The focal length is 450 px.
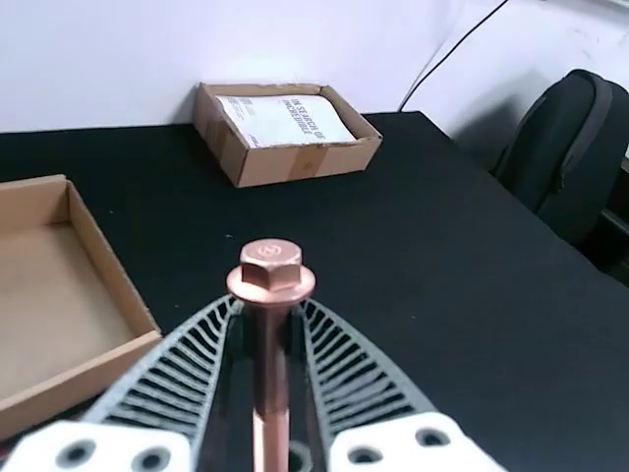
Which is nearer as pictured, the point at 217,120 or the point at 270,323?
the point at 270,323

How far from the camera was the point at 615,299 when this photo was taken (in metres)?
0.585

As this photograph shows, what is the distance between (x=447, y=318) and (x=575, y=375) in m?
0.150

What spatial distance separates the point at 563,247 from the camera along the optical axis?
0.628 meters

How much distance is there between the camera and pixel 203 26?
440 mm

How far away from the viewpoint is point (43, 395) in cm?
23.0

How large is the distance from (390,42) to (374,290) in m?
0.361

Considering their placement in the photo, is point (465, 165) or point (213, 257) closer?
point (213, 257)

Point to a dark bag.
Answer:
(570, 147)

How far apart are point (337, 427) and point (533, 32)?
0.871 m

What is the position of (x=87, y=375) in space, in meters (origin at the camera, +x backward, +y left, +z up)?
(-0.246, 0.119, -0.080)

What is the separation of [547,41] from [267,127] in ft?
2.066

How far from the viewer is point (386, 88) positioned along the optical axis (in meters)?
0.665

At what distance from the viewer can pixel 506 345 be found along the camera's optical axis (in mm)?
445

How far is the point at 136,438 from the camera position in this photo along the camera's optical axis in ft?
0.236

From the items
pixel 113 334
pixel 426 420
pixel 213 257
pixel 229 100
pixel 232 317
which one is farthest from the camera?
pixel 229 100

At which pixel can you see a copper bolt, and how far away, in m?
(270, 276), 0.113 m

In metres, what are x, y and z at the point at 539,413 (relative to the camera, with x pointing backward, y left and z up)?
(-0.400, -0.209, -0.165)

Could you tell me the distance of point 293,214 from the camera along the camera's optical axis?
45.2cm
